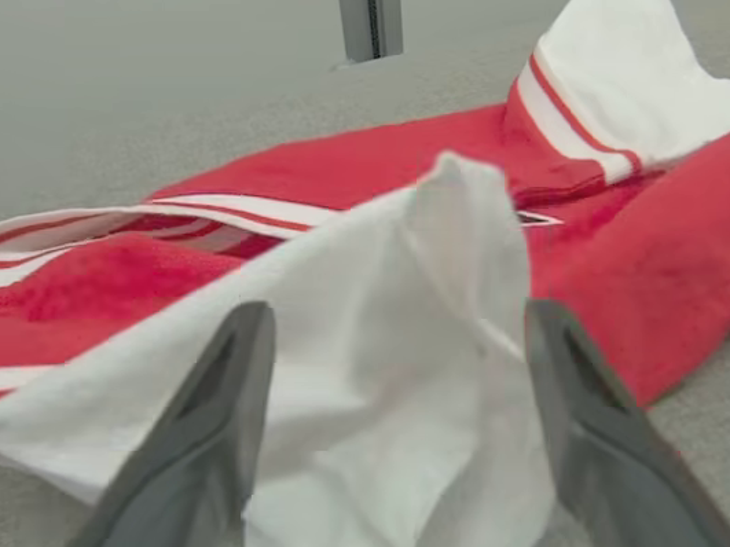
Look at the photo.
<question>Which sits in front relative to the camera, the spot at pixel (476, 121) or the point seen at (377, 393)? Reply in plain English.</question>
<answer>The point seen at (377, 393).</answer>
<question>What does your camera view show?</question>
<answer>My two dark grey gripper fingers are at a crumpled red and white cloth with striped trim, which lies on a grey surface.</answer>
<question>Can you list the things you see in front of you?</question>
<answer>I see a red and white piece of fabric with striped trim, a grey surface, a small grey piece at the top edge, and my two gripper fingers.</answer>
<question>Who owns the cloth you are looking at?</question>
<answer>I can't tell from the photo.</answer>
